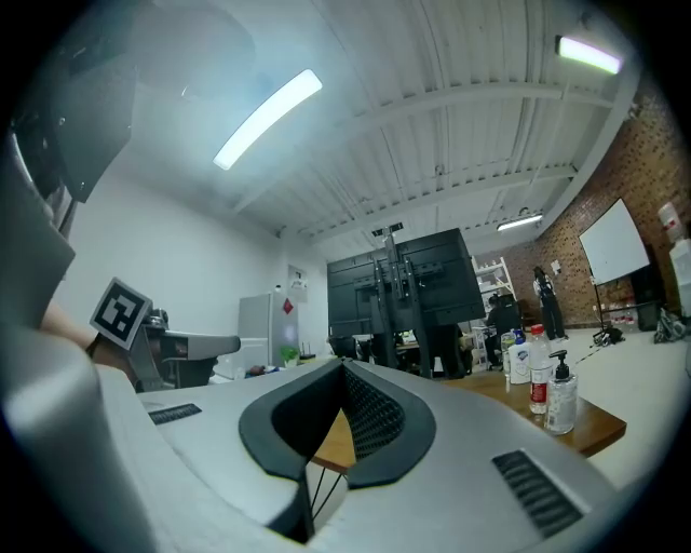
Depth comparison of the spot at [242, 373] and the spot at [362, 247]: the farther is the spot at [362, 247].
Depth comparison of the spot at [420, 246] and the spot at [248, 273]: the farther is the spot at [248, 273].
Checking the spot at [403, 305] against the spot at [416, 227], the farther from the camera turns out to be the spot at [416, 227].
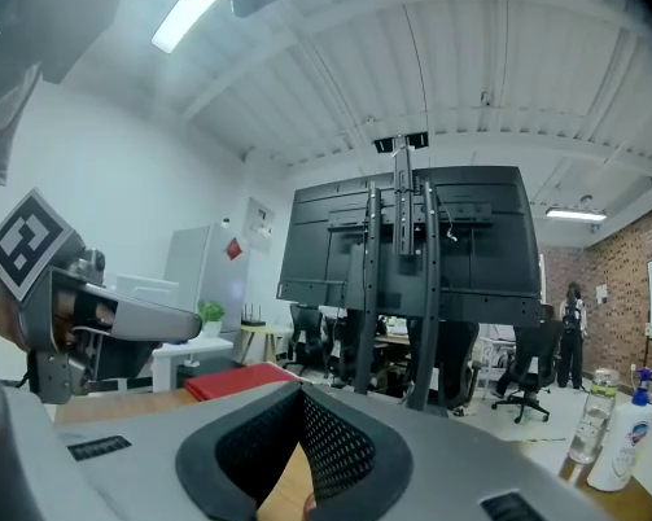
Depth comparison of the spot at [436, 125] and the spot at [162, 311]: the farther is the spot at [436, 125].
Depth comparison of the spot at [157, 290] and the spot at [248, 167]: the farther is the spot at [248, 167].
